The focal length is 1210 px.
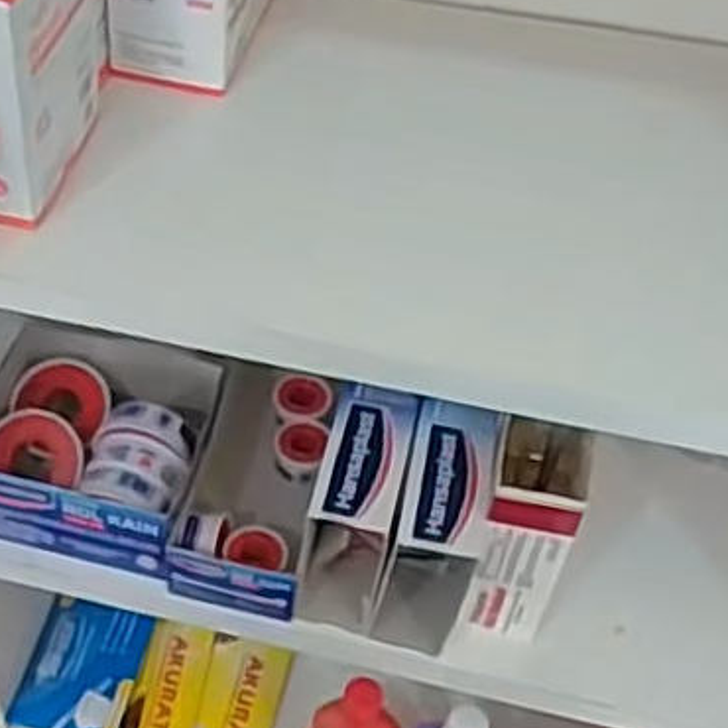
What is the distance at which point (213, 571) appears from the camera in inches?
24.00

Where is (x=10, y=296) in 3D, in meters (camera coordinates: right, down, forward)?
(-0.150, -0.029, 0.504)

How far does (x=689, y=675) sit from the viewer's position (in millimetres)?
641

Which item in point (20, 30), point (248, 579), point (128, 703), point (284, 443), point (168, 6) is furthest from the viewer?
point (128, 703)

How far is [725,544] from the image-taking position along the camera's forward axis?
0.69m

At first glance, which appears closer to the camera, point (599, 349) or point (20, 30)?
point (20, 30)

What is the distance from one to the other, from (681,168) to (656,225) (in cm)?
3.0

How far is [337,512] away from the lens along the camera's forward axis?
0.56m

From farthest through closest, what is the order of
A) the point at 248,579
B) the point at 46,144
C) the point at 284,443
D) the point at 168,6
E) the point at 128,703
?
the point at 128,703 > the point at 284,443 > the point at 248,579 > the point at 168,6 > the point at 46,144

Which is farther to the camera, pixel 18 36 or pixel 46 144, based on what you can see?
pixel 46 144

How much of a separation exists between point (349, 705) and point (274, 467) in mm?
146

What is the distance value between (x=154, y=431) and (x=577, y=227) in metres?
0.24

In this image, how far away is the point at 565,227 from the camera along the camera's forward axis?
2.021ft

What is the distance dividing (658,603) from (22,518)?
0.34 meters

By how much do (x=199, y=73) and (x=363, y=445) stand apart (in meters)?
0.19

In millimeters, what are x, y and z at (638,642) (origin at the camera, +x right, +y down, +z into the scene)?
(142, 145, 648)

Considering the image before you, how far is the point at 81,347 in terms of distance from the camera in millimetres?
681

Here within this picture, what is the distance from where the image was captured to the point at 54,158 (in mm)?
494

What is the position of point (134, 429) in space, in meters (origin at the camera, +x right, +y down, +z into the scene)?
(-0.122, 0.035, 0.636)

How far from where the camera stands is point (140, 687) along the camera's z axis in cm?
80.0

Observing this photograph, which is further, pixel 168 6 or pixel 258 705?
pixel 258 705

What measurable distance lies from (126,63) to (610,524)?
363 mm

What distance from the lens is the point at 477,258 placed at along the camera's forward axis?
0.61m
